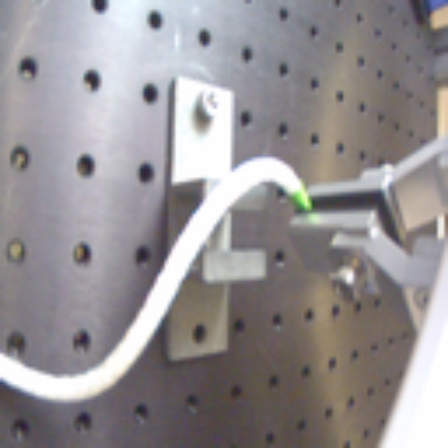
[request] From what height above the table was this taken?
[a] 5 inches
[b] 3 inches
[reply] [a]
